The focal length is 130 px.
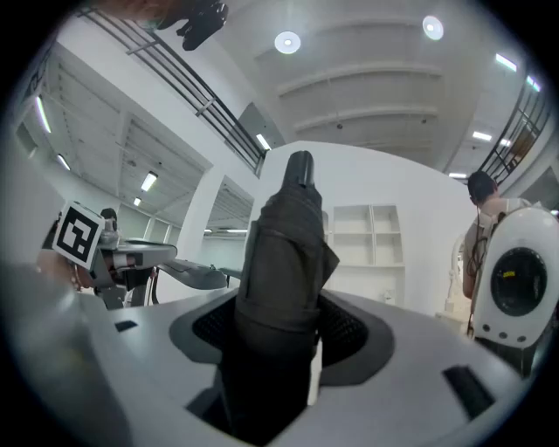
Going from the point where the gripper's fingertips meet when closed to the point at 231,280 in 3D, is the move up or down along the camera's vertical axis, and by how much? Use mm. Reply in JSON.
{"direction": "down", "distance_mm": 503}

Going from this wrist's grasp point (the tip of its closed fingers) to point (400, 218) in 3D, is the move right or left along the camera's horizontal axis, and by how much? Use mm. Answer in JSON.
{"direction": "right", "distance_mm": 1217}

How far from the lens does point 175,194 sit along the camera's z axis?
9.673 ft

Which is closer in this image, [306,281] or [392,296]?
[306,281]

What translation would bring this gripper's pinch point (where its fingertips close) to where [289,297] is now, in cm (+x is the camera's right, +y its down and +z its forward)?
(1.3, -0.5, -2.7)

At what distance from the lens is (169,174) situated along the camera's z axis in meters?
2.204

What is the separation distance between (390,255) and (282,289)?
164.0 cm

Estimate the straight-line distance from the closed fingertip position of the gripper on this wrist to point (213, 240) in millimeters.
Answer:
7098

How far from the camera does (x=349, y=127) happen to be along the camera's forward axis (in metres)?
4.024

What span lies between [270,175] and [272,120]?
7.985 ft

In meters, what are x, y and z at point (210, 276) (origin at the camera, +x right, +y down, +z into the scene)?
(-0.461, 0.340, 0.766)

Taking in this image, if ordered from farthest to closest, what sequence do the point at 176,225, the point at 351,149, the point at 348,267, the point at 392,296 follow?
the point at 176,225 → the point at 351,149 → the point at 348,267 → the point at 392,296

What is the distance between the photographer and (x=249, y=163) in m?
2.682

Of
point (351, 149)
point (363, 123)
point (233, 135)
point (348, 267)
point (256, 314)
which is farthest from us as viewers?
point (363, 123)

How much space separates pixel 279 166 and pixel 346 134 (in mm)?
3992

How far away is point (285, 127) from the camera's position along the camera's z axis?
4.163 m

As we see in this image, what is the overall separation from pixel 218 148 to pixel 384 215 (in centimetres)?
244.3

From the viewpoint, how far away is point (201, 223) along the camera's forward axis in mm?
1488

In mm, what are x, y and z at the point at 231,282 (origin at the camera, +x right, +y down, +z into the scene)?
(-479, 571, 1187)

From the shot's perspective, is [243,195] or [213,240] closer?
[243,195]

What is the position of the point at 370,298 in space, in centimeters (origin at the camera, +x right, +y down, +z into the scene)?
(95.1, 78.0, 112.1)

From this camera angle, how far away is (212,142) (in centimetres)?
162.7

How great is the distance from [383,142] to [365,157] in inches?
165.52

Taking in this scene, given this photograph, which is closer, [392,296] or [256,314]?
[256,314]

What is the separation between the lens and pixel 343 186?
173.9cm

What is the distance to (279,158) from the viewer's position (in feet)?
8.671

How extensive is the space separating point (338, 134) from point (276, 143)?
255.5 centimetres
